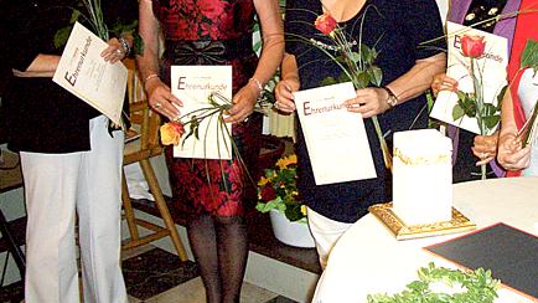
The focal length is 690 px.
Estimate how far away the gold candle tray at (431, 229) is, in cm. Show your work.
Edge pixels: (376, 218), (475, 225)
True size ≈ 19.4 cm
Size in pixels = √((475 − 376)² + (225 − 218)²) = 99 px
Distance = focal length × true size ÷ size in pixels = 690 × 19.4 ÷ 99 = 135.2 cm
